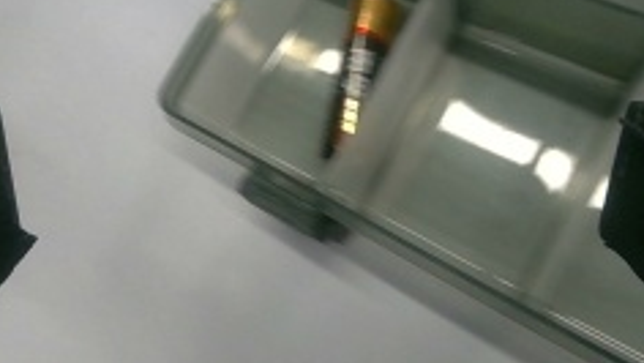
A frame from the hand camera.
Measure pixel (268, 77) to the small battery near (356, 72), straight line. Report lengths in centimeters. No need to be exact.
3

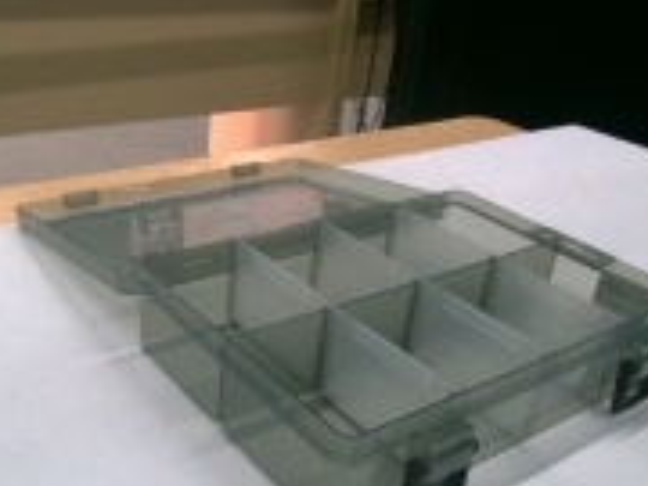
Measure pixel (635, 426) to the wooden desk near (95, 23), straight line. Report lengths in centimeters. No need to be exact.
143

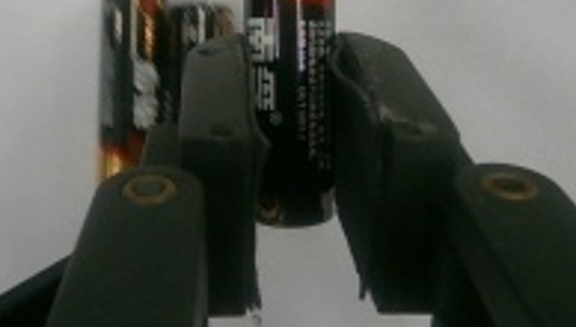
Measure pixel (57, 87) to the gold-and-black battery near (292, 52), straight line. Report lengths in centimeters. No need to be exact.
8

